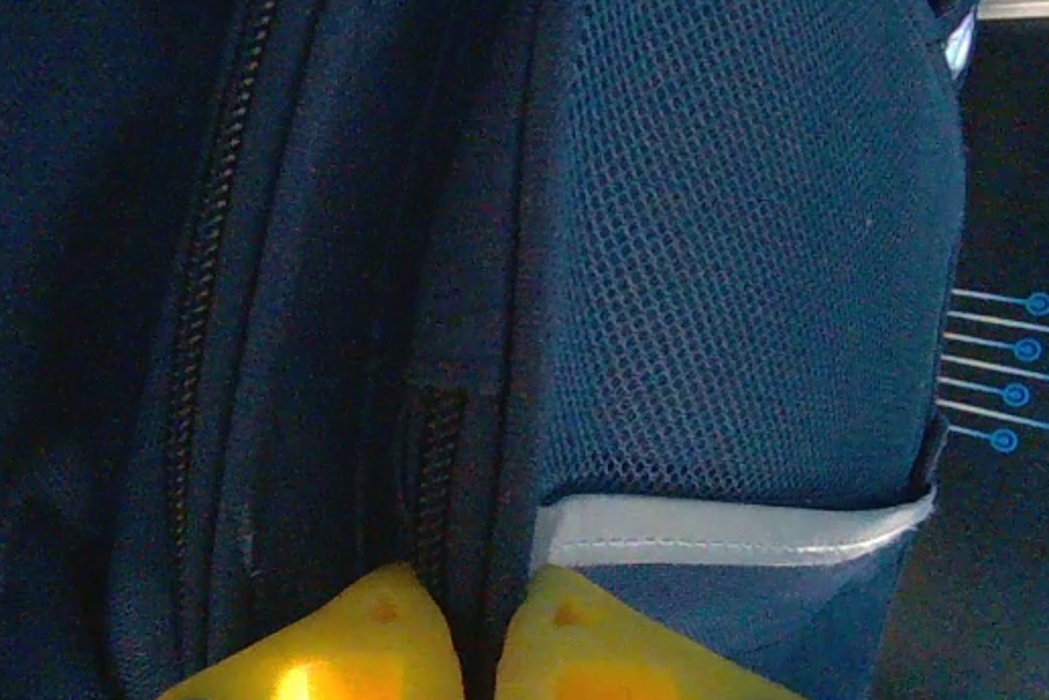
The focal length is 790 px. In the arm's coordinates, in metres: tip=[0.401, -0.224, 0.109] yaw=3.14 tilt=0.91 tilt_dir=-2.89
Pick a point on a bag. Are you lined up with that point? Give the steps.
Bag: at (539, 249)
Going straight down, the gripper lands at: (369, 565)
Error right in the image ≈ 0.006 m
Error up in the image ≈ 0.043 m
Image right, in the arm's axes = (cos(yaw), sin(yaw)) = (cos(3.14), sin(3.14)) = (-1.000, 0.002)
Image up, in the arm's axes = (-sin(yaw), cos(yaw)) = (-0.002, -1.000)
Move = error right × image right + error up × image up = 0.006 × (-1.000, 0.002) + 0.043 × (-0.002, -1.000) = (-0.006, -0.043) m
Goal = tip + move = (0.401, -0.224) + (-0.006, -0.043) = (0.395, -0.267) m
Length of the move = √((-0.006)² + (-0.043)²) = 0.043 m
Lined up (within 0.02 m)? 0.043 ≥ 0.02, so no
